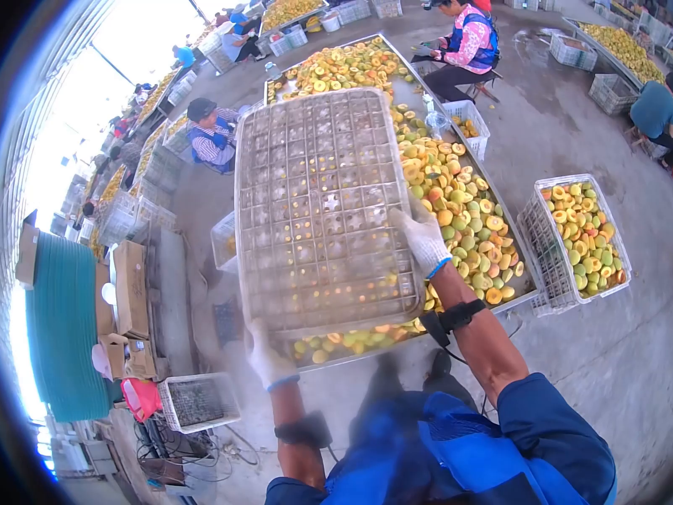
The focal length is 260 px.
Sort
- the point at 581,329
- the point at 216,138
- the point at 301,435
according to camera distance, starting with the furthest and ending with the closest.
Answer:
the point at 216,138
the point at 581,329
the point at 301,435

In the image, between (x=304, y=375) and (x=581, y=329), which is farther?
(x=304, y=375)

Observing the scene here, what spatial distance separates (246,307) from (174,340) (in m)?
2.076

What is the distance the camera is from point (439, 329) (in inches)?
15.95

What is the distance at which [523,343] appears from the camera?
97.4cm

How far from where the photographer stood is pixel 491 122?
1.340 m

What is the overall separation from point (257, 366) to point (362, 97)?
590 mm

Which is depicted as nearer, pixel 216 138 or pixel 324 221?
pixel 324 221

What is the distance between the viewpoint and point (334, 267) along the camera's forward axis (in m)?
0.464

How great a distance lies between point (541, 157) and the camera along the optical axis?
1.120 metres

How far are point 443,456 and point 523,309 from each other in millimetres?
1166

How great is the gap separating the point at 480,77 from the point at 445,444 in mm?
1875

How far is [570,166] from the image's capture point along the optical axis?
993 mm

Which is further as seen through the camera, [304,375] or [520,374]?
[304,375]

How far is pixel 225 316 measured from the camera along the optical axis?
144.5 centimetres

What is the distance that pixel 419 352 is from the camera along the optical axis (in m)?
1.074

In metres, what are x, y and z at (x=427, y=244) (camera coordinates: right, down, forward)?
(0.152, -0.014, 0.414)

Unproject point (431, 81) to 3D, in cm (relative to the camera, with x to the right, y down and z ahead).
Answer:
(57.3, -114.4, 135.6)

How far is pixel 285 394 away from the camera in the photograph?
0.419m

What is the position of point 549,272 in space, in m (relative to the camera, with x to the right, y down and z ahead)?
(0.825, 0.076, 0.756)

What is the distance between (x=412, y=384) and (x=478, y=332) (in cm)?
85.5

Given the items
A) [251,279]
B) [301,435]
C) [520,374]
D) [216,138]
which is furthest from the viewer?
[216,138]

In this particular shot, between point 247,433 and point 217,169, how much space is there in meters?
2.140
